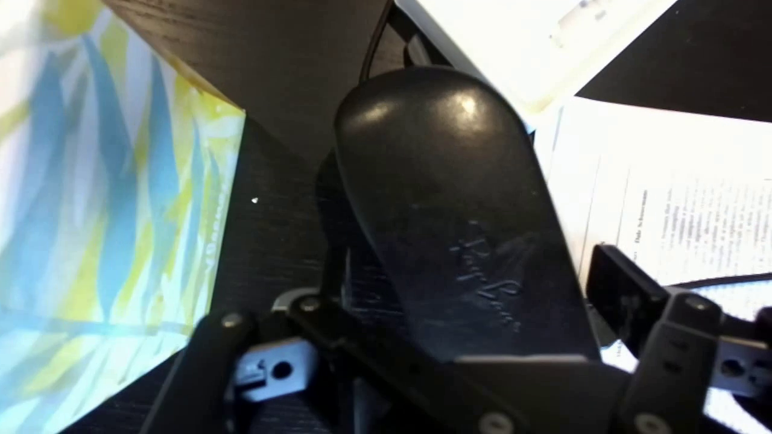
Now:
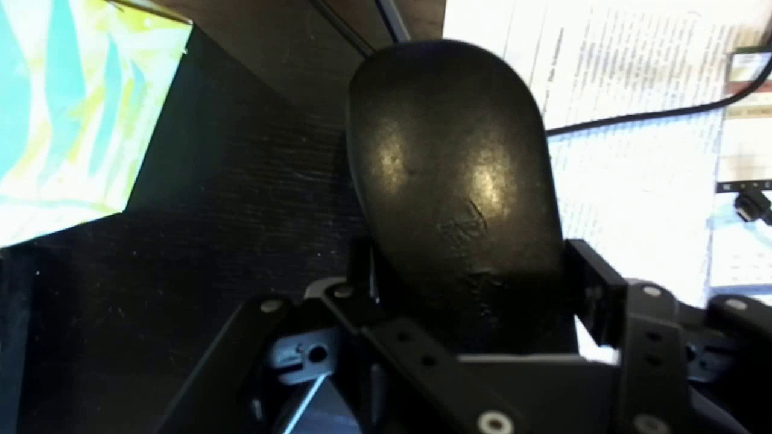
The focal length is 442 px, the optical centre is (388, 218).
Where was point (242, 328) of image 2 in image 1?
on the gripper
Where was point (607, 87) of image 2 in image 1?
[694, 250]
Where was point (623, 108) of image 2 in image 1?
[713, 271]
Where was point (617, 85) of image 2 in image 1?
[705, 248]
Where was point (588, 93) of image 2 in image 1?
[677, 255]
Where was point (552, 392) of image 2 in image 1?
on the gripper
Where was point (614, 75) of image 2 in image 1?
[701, 237]
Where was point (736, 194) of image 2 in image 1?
out of view
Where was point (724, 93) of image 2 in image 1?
out of view
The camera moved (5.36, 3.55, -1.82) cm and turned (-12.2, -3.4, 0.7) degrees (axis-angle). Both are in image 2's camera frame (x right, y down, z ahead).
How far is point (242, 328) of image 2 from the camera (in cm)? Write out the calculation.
In image 1: it moves with the camera, so can't triangulate
Depth ~ 10.4 cm
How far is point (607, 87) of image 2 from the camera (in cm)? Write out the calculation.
In image 1: (694, 250)
Lens distortion: small
With the camera's turn undone = (694, 250) rotated by (12.2, 3.4, -0.7) degrees = (737, 151)
Shift in x = 737 - 607 = 130 px
Pixels from centre = 737 - 388 = 349 px
Depth = (focal length * move right - pixels from centre * move ahead) / shift = (442 * 5.36 - 349 * (-1.82)) / 130 = (2369.12 - (-635.18)) / 130 = 3004.3 / 130 = 23.1 cm
